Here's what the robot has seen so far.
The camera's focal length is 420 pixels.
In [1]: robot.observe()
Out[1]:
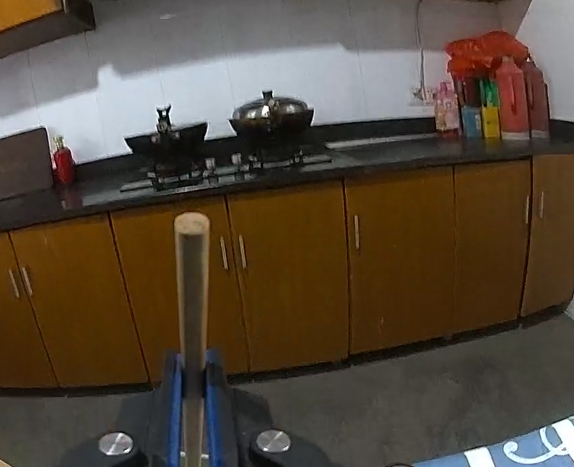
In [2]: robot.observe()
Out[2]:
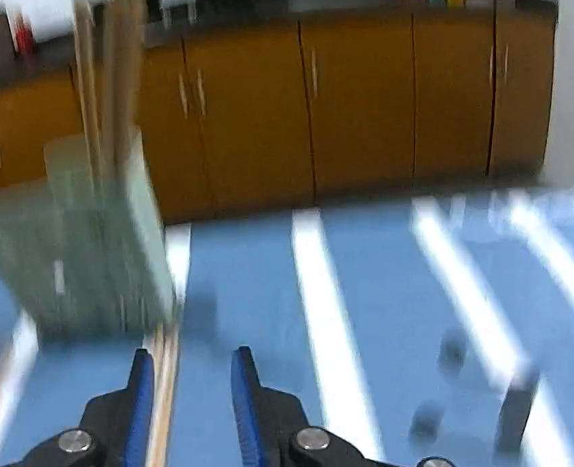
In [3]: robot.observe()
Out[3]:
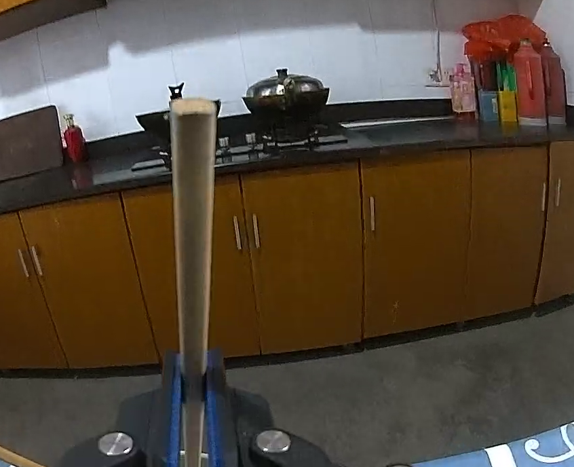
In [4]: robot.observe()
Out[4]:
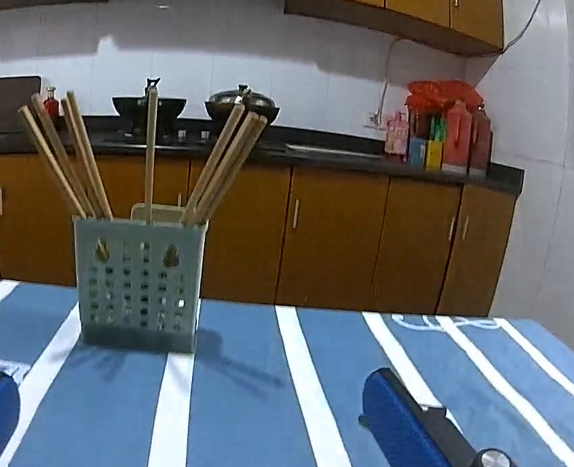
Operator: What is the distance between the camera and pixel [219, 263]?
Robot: Approx. 1.6 meters
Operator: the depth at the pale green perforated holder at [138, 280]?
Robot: Approx. 0.4 meters
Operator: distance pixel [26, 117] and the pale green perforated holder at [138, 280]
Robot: Approx. 0.2 meters
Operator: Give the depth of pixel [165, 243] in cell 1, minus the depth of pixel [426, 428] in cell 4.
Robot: 1.2 meters
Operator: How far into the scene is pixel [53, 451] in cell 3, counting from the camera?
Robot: Approx. 1.1 meters
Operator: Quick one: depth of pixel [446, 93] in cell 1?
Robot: Approx. 1.8 meters
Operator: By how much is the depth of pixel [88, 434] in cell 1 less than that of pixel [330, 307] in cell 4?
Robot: 0.5 meters
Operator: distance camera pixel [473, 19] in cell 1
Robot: Approx. 1.8 meters
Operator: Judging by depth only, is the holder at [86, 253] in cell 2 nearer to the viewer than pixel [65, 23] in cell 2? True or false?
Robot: True
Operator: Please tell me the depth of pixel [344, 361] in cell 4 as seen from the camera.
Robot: Approx. 0.5 meters
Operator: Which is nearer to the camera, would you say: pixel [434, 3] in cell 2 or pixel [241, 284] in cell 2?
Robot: Pixel [241, 284] in cell 2
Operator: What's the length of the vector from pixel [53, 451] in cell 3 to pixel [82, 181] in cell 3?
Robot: Approx. 0.9 meters
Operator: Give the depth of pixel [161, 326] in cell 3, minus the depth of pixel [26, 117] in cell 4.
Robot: 1.1 meters
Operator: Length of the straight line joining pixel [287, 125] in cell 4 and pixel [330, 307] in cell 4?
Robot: Approx. 0.9 meters
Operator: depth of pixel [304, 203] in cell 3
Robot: Approx. 1.3 meters
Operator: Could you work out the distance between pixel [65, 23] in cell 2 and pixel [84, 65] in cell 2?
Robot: Approx. 1.8 meters
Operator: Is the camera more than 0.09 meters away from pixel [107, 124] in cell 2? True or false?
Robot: True
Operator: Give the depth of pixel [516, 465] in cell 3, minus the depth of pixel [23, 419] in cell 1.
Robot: -0.9 meters
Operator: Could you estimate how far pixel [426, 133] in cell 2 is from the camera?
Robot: Approx. 1.5 meters
